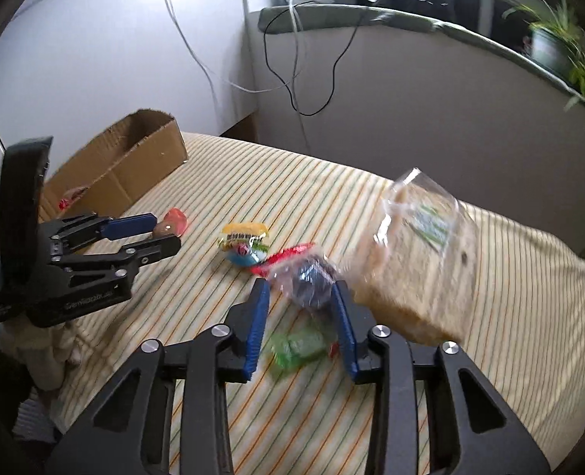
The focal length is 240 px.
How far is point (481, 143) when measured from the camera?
0.367m

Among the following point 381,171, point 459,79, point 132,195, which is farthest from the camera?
point 381,171

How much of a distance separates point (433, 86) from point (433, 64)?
0.167 feet

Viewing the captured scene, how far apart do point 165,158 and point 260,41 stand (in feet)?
1.504

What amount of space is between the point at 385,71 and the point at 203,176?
1.408 ft

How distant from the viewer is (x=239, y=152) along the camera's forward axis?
278 millimetres

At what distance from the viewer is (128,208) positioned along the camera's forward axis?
0.238 meters

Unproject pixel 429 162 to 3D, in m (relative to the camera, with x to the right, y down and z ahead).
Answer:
(0.333, -0.180, 0.484)

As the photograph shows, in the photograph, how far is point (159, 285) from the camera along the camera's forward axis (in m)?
0.179

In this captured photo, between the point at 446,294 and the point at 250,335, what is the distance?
113 mm

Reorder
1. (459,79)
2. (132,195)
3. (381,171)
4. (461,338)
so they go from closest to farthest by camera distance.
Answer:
(461,338) < (132,195) < (459,79) < (381,171)

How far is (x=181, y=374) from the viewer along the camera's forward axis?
2.51 inches

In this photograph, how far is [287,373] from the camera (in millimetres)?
136

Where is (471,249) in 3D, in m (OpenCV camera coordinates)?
(0.128, 0.010, 0.134)

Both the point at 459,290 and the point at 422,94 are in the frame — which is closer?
the point at 459,290

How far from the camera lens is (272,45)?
444mm

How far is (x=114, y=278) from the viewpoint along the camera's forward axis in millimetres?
109

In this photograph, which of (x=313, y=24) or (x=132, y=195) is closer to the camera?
(x=132, y=195)

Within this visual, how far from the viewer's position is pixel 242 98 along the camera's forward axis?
0.571 metres

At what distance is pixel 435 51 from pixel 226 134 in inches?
23.59

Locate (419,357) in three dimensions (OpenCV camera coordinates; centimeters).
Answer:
(4.3, 4.2, 6.5)

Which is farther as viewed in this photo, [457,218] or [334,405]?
[457,218]

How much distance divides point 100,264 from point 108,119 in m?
0.357
